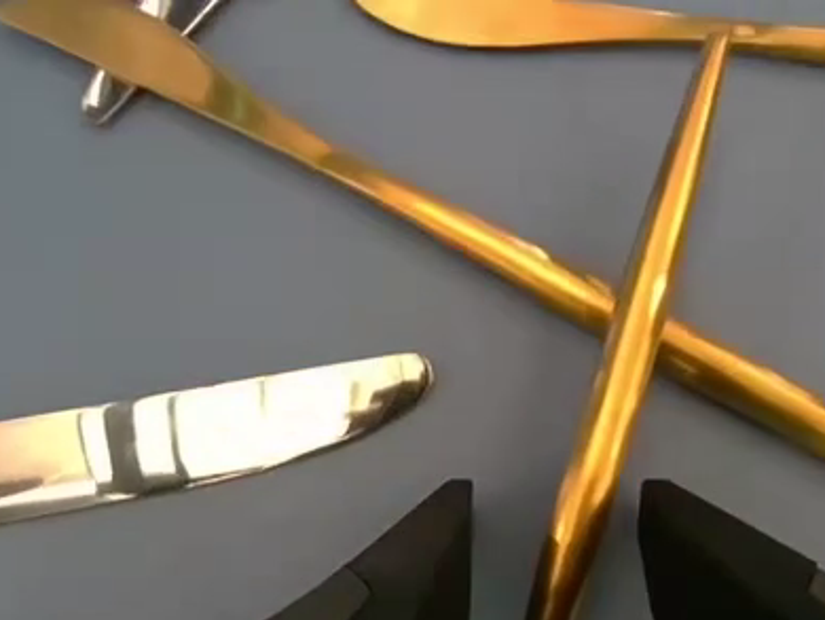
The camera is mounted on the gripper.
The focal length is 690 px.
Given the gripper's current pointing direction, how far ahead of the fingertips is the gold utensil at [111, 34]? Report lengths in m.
0.049 m
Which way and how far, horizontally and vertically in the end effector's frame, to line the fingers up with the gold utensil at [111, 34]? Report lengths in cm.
Left: 8.3 cm / up: 7.5 cm
